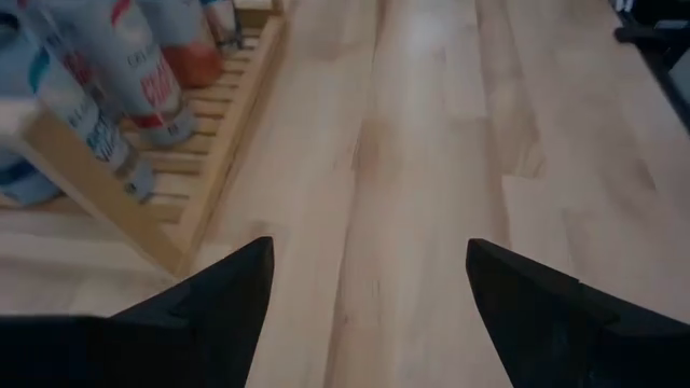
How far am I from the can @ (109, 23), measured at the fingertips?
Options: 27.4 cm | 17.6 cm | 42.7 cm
27.4 cm
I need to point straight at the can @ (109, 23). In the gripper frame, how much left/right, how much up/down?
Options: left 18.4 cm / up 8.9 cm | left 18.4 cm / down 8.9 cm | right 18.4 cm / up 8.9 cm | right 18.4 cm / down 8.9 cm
left 18.4 cm / up 8.9 cm
